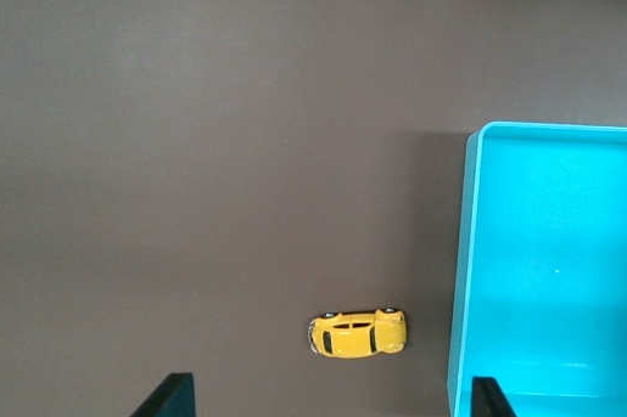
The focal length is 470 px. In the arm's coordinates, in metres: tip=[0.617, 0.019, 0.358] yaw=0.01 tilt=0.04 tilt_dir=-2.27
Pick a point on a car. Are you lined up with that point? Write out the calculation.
Car: at (358, 333)
Where the gripper would land: (363, 223)
Offset right in the picture: about -0.005 m
Offset up in the picture: about -0.115 m
Picture right, in the arm's axes = (cos(yaw), sin(yaw)) = (cos(0.01), sin(0.01)) = (1.000, 0.010)
Picture up, in the arm's axes = (-sin(yaw), cos(yaw)) = (-0.010, 1.000)
Move = offset right * picture right + offset up * picture up = -0.005 * (1.000, 0.010) + (-0.115) * (-0.010, 1.000) = (-0.004, -0.115) m
Target = tip + move = (0.617, 0.019) + (-0.004, -0.115) = (0.613, -0.096) m
Length of the move = sqrt((-0.004)^2 + (-0.115)^2) = 0.115 m
Lined up (within 0.02 m)? 0.115 >= 0.02, so no
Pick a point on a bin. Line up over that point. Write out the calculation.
Bin: at (463, 287)
Where the gripper would land: (363, 223)
Offset right in the picture: about 0.096 m
Offset up in the picture: about -0.048 m
Picture right, in the arm's axes = (cos(yaw), sin(yaw)) = (cos(0.01), sin(0.01)) = (1.000, 0.010)
Picture up, in the arm's axes = (-sin(yaw), cos(yaw)) = (-0.010, 1.000)
Move = offset right * picture right + offset up * picture up = 0.096 * (1.000, 0.010) + (-0.048) * (-0.010, 1.000) = (0.096, -0.047) m
Target = tip + move = (0.617, 0.019) + (0.096, -0.047) = (0.713, -0.028) m
Length of the move = sqrt(0.096^2 + (-0.047)^2) = 0.107 m
Lined up before the move (within 0.02 m)? 0.107 >= 0.02, so no
